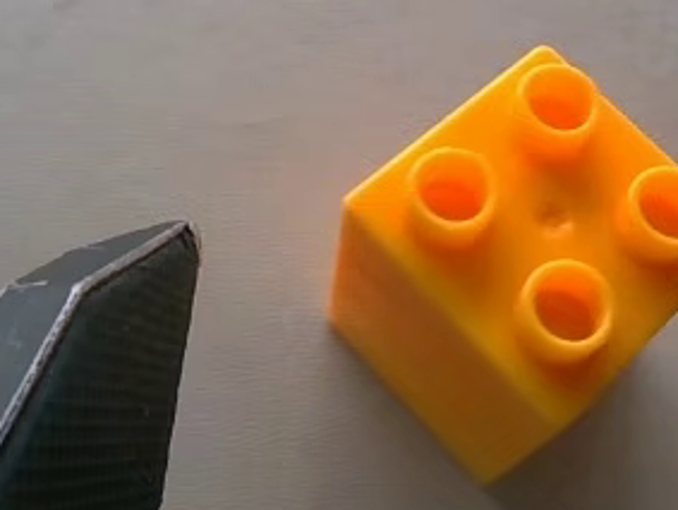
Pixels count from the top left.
> Tell me the distance between the camera and pixel (250, 369).
12.8 cm
> Is pixel (89, 185) less than 5.7 cm away from where the picture was taken?
nope
> i need the depth for pixel (161, 37)
14.1 cm
